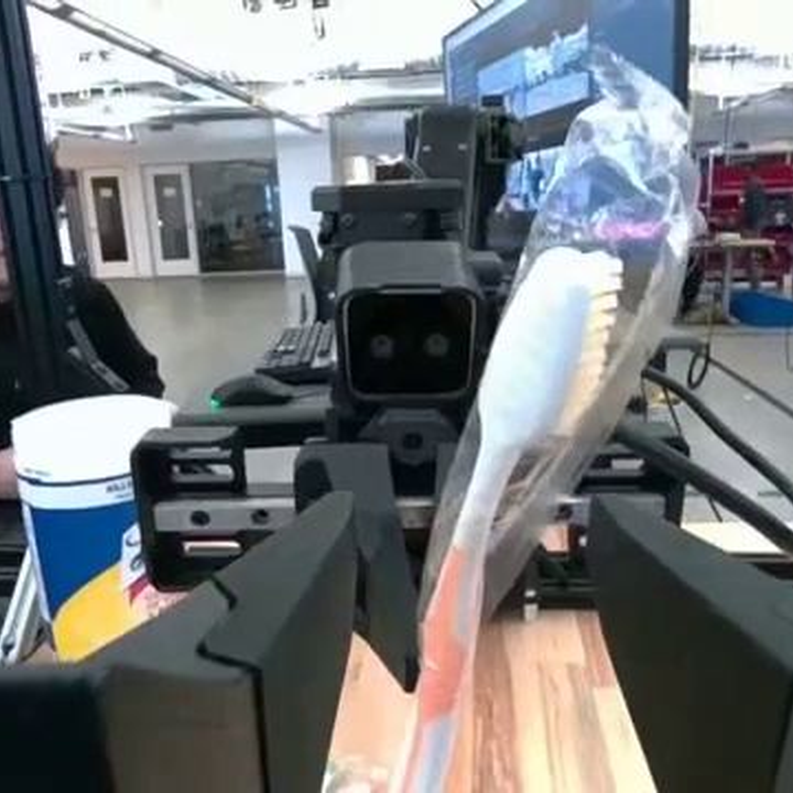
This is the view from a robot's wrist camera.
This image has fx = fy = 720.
From the hand's current position, the toothbrush near (x=545, y=366) is to the right.
To be level with the toothbrush near (x=545, y=366), the gripper must still advance 1.2 centimetres.
